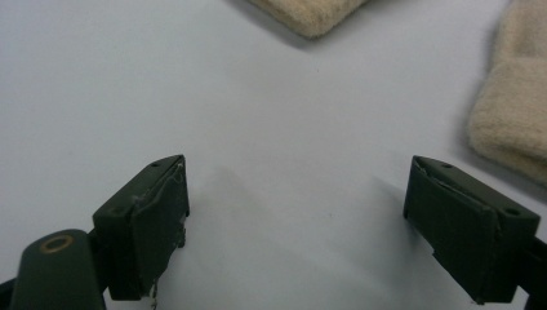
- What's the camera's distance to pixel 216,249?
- 0.10 meters
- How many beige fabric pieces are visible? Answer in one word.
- Two
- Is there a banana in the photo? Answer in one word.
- No
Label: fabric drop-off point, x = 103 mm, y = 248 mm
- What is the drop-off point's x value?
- The drop-off point's x value is 103 mm.
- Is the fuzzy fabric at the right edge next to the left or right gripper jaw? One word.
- Right
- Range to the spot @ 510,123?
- 0.11 meters
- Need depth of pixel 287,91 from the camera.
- 0.13 meters
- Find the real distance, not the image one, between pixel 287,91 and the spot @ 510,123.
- 0.09 meters
